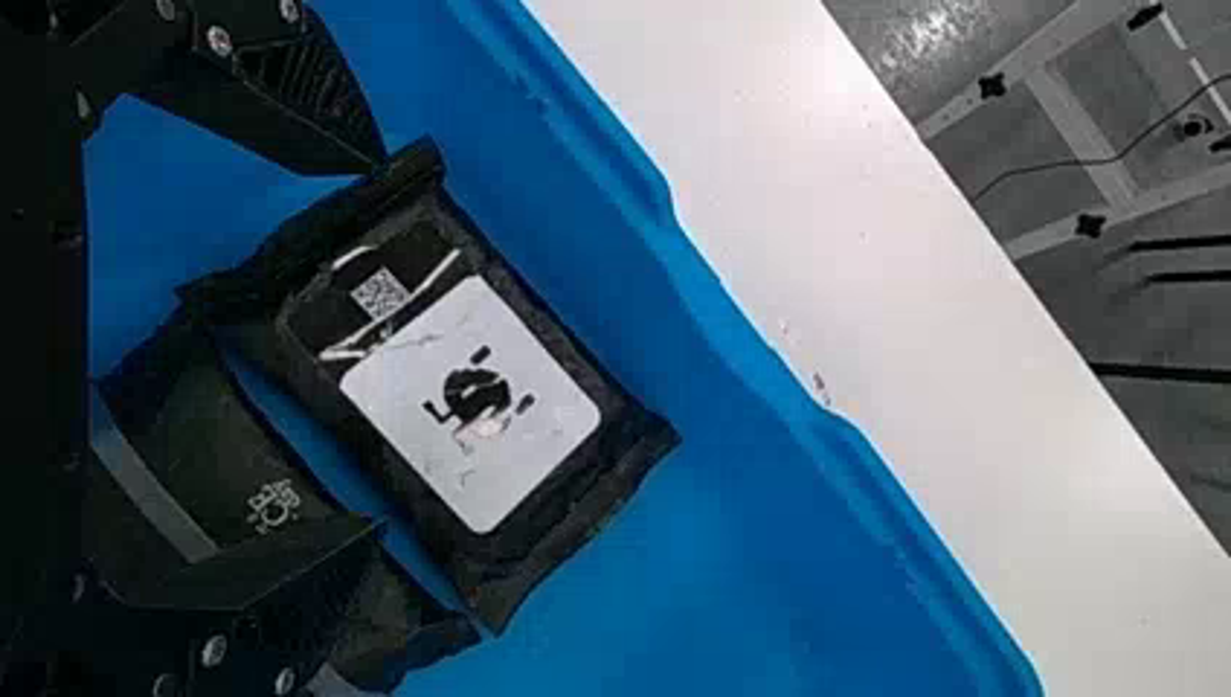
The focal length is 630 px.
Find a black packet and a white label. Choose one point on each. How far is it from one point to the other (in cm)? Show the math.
Black packet: at (387, 315), depth ≈ 19.8 cm
White label: at (463, 390), depth ≈ 20.2 cm
Difference across the image ≈ 3.3 cm
Depth difference = 20.2 − 19.8 = 0.4 cm
Total distance = √(difference across the image² + depth difference²) = √(3.3² + 0.4²) = 3.3 cm
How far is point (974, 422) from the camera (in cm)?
30.0
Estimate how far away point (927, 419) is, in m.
0.292
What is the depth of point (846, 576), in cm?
21.3
